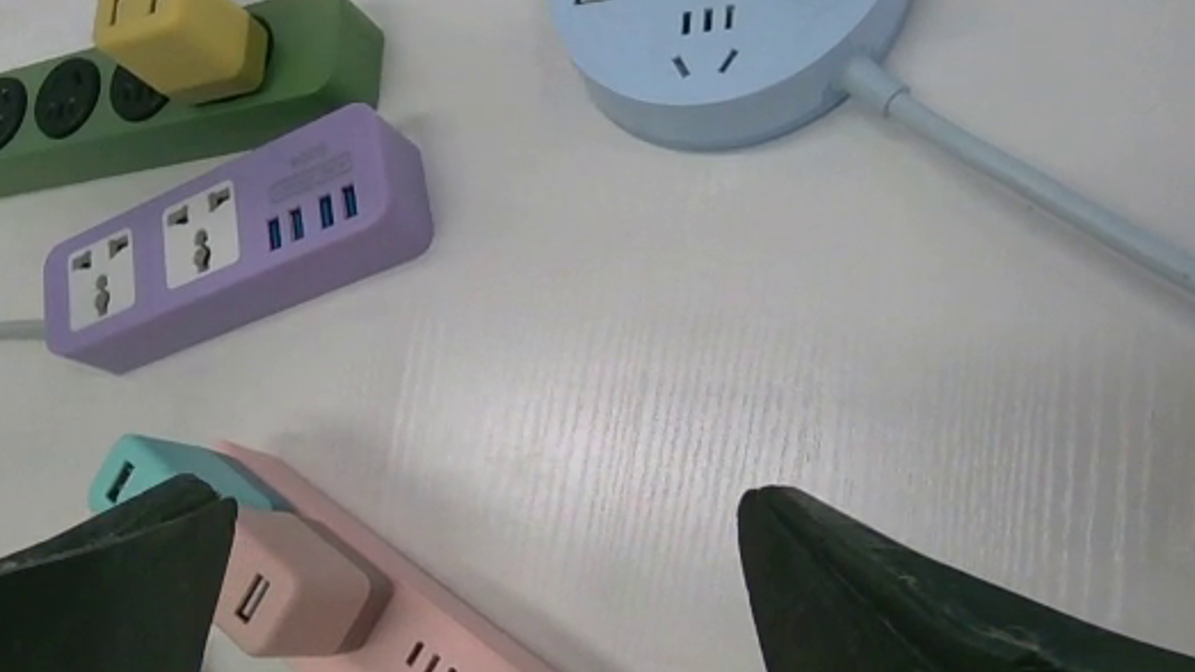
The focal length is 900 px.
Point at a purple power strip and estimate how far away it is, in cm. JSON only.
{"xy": [316, 211], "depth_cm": 30.3}
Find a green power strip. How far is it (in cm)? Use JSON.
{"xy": [69, 120], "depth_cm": 37.1}
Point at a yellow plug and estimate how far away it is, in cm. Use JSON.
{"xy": [170, 28], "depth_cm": 28.9}
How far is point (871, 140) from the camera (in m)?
0.261
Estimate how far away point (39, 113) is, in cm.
38.0
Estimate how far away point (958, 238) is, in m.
0.245
